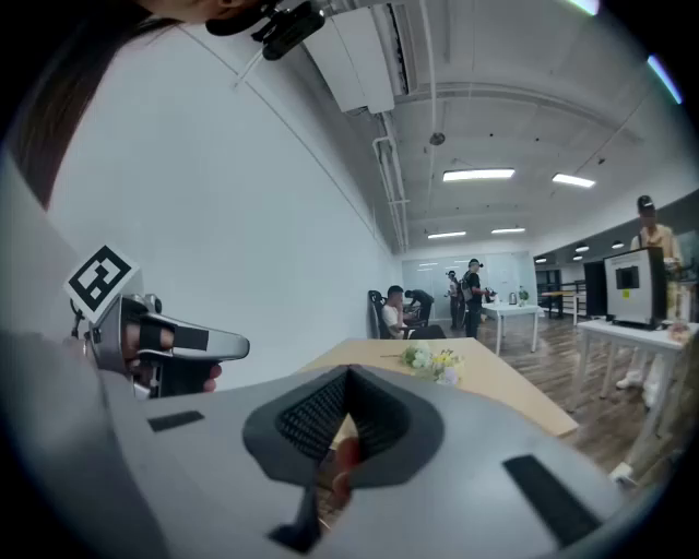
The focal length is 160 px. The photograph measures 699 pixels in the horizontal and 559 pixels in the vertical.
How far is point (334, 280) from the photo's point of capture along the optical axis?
4.210 ft

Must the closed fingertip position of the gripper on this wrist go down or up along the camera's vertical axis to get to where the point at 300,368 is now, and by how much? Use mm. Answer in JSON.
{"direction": "down", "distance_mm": 405}

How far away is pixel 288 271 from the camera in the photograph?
0.801 m

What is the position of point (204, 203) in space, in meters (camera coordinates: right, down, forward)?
(-0.481, -0.257, 0.405)

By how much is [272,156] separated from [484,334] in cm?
473.5

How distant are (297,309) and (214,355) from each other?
0.760m

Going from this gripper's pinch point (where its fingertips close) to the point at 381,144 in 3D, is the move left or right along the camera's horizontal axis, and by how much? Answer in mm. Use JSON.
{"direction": "right", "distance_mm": 375}

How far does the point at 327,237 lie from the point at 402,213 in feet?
8.453

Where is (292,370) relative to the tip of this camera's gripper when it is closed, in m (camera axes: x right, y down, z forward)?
(-0.285, 0.386, 0.625)

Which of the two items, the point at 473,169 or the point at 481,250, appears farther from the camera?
the point at 481,250

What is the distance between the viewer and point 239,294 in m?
0.535

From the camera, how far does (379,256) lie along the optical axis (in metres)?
3.067

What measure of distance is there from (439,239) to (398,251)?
1.429 m

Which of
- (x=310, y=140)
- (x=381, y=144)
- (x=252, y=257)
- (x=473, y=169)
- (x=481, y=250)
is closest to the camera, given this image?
(x=252, y=257)

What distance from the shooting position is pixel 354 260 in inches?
68.96

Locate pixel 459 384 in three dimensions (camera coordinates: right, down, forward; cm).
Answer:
(40.7, 38.9, 49.7)

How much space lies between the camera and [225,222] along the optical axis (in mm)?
486

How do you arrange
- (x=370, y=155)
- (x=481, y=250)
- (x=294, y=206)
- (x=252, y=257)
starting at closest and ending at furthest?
(x=252, y=257) < (x=294, y=206) < (x=370, y=155) < (x=481, y=250)

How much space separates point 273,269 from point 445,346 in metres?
1.092

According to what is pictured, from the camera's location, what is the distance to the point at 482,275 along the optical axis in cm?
428.7

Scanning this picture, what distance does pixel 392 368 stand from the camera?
73.5 cm

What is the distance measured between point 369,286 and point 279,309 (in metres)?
1.649

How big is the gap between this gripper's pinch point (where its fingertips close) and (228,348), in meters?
0.096

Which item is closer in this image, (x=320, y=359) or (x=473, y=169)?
(x=320, y=359)

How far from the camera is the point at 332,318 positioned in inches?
46.74

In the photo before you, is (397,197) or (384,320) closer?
(384,320)

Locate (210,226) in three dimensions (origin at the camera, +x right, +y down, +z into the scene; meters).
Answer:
(-0.464, -0.182, 0.431)
